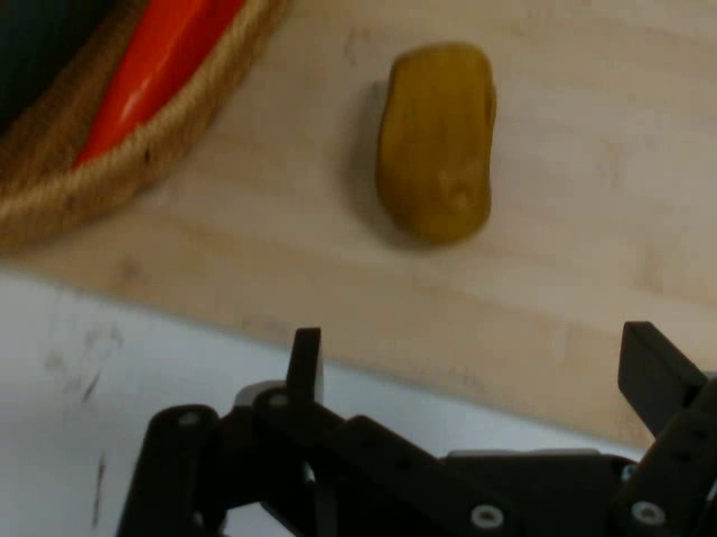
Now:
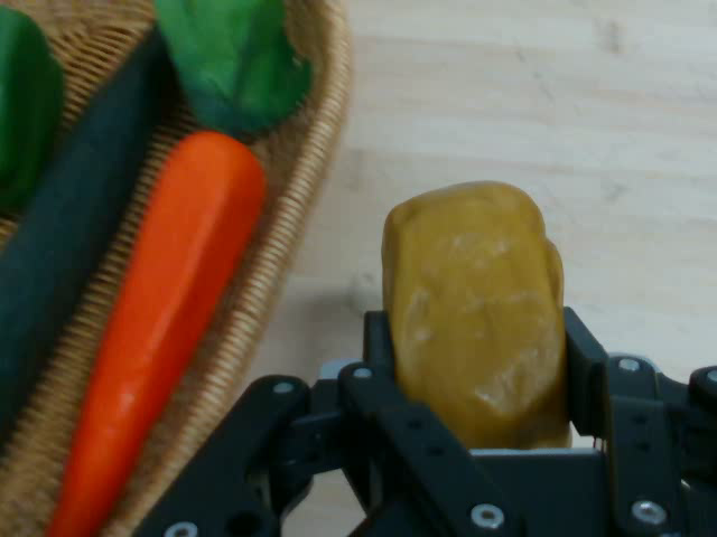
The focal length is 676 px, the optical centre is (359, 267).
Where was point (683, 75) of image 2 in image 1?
out of view
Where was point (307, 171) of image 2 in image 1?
out of view
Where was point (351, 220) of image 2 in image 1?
out of view
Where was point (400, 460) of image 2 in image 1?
on the gripper
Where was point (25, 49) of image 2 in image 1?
out of view
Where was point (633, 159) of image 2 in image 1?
out of view
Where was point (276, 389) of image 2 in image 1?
on the gripper
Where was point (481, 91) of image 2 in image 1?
out of view
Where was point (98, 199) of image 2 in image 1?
out of view
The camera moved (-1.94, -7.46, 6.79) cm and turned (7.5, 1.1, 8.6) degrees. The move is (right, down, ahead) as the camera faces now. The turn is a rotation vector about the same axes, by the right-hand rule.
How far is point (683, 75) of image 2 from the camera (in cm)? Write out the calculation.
In image 1: out of view, so can't triangulate
Estimated depth ≈ 38.1 cm
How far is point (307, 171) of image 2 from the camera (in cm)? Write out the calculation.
In image 1: out of view, so can't triangulate
Estimated depth ≈ 25.7 cm
